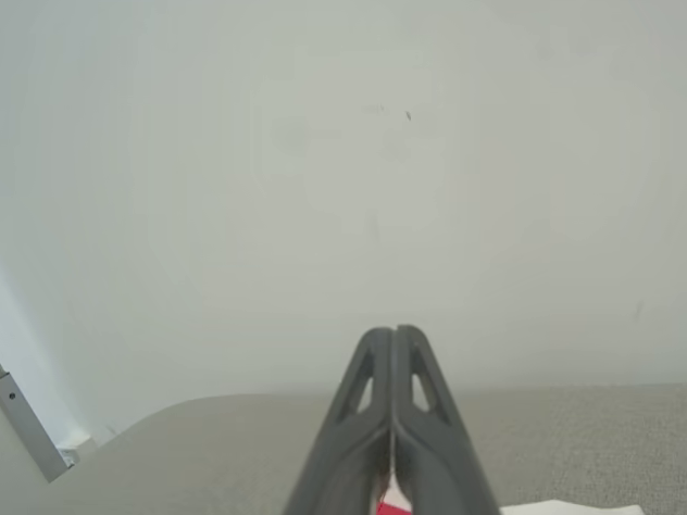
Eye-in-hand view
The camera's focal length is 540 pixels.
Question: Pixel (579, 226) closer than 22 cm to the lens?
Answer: Nope.

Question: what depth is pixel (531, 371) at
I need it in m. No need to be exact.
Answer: Approximately 0.57 m.

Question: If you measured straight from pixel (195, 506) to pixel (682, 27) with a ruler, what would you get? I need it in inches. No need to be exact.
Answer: Approximately 22 in.

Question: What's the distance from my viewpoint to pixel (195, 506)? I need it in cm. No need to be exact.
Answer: Approximately 42 cm.

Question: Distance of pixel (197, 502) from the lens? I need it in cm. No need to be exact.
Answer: Approximately 42 cm.

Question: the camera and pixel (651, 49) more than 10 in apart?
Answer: Yep.

